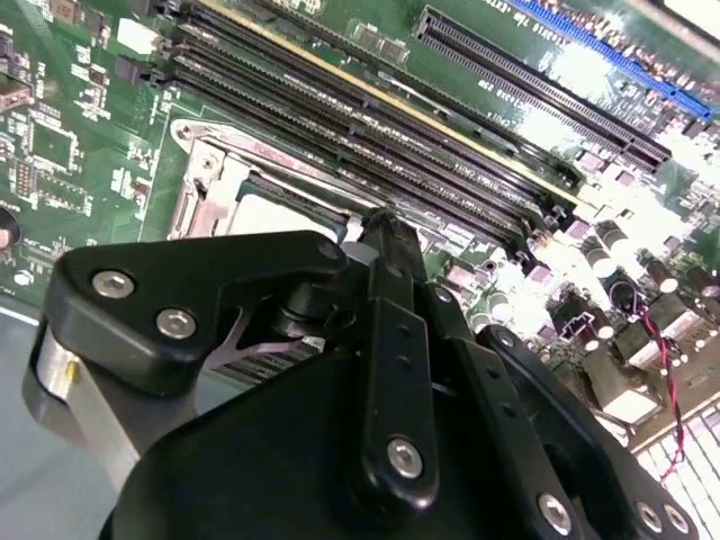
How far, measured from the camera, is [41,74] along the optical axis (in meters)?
0.154

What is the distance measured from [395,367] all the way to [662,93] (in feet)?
0.416

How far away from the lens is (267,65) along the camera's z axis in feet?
0.467

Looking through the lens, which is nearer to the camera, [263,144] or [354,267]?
[354,267]

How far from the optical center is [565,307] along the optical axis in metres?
0.186

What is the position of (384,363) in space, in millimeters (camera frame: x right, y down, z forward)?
(5, 18, 81)

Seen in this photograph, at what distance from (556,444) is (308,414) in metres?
0.062

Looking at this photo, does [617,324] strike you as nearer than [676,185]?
No

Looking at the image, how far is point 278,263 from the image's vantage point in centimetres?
10.1

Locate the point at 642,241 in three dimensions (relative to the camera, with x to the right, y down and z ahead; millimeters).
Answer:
(108, -10, 168)

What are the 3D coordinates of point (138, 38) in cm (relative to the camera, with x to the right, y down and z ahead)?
(-6.4, -6.6, 12.7)

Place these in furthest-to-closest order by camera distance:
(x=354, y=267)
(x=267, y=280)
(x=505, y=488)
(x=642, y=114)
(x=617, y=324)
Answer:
(x=617, y=324) → (x=642, y=114) → (x=354, y=267) → (x=267, y=280) → (x=505, y=488)

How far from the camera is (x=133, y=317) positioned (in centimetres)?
7.0

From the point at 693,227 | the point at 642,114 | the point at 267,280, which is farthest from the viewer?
the point at 693,227

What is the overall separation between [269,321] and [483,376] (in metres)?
0.052

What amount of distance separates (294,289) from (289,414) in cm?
4.1

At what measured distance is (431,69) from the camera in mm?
142

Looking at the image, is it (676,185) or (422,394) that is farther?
(676,185)

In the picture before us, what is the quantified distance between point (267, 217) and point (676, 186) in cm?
14.8

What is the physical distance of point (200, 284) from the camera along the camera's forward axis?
0.274 ft

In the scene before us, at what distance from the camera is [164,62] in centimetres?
14.0

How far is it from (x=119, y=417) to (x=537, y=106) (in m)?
0.134

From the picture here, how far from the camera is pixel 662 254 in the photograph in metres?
0.171
